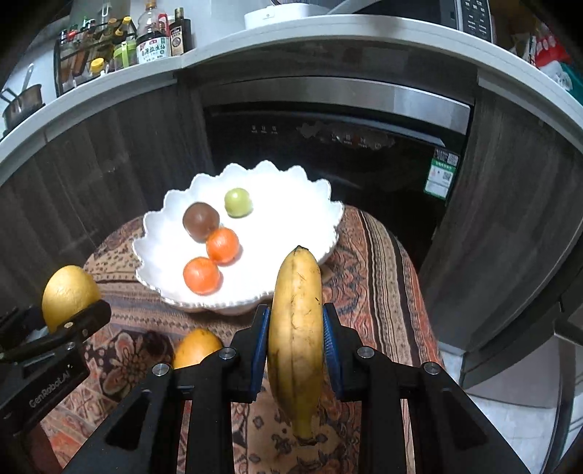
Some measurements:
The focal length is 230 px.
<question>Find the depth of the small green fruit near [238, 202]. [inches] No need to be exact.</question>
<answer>14 in</answer>
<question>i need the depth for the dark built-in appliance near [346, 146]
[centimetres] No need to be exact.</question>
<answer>37 cm</answer>
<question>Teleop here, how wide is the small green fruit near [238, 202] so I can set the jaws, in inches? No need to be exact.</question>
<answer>2 in</answer>
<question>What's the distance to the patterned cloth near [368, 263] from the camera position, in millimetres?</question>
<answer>295 mm</answer>
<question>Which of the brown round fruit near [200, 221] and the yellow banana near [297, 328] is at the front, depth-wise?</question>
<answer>the yellow banana</answer>
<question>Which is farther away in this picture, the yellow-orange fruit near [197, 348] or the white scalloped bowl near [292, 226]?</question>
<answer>the white scalloped bowl</answer>
